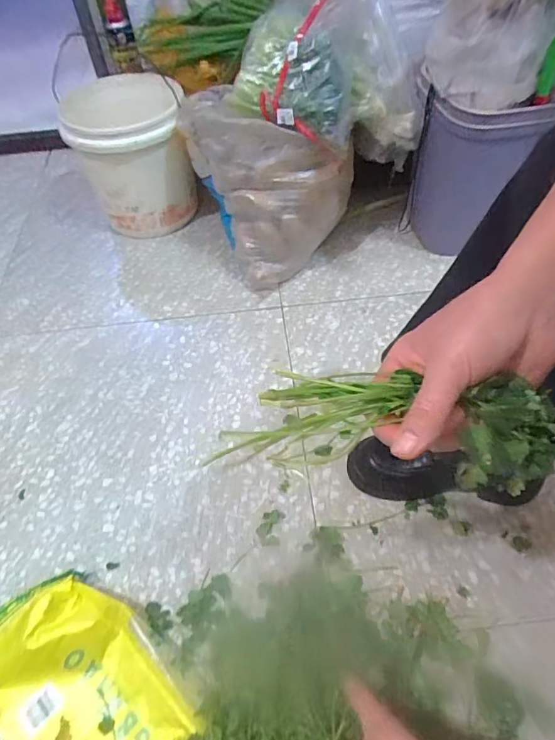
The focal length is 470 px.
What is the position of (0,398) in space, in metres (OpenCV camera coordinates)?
(-0.511, 0.053, 0.866)

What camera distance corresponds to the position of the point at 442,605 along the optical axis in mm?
617

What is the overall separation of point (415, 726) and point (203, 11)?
142.5cm

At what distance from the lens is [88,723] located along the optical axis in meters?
0.548

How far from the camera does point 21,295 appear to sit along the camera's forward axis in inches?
41.45

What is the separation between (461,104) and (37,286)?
36.94 inches

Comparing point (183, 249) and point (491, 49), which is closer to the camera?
point (491, 49)

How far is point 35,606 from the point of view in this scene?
0.591 m

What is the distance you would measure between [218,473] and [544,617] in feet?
1.597

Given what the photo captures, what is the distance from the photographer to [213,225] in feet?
3.813

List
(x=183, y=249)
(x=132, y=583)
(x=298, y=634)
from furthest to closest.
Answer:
(x=183, y=249) > (x=132, y=583) > (x=298, y=634)

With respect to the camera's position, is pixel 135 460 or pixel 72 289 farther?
pixel 72 289

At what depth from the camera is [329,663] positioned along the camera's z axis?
1.810 feet

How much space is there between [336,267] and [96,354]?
53.7 cm

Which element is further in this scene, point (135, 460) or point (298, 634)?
point (135, 460)

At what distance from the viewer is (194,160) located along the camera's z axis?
3.411ft

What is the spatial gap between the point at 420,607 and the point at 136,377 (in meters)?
0.600

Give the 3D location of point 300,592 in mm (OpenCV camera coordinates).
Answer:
(30, 291, 616)

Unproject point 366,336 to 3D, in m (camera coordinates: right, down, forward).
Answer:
(0.173, -0.065, 0.911)

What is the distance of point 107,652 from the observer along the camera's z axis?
0.580m

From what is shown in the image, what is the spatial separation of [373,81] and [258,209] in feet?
1.059

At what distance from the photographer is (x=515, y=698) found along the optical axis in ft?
1.809

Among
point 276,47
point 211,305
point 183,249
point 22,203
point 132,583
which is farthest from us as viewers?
point 22,203
